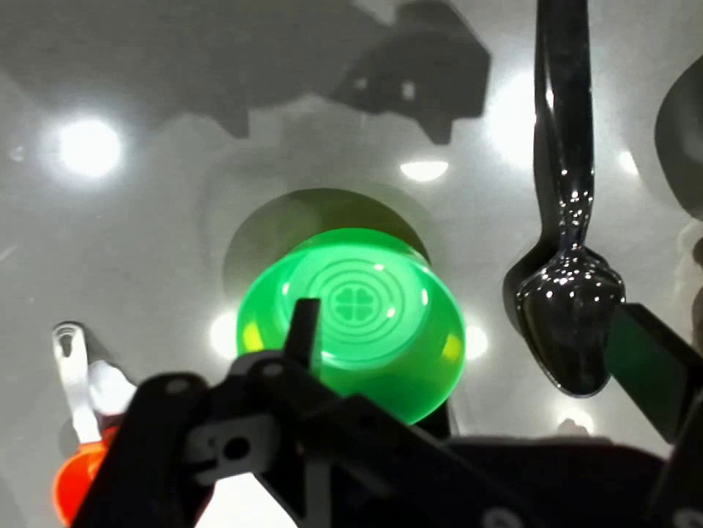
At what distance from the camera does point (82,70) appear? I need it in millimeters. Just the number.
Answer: 264
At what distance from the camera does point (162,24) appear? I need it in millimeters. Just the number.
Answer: 252
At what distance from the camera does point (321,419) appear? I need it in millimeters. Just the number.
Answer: 92
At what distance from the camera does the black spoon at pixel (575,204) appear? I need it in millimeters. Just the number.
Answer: 253
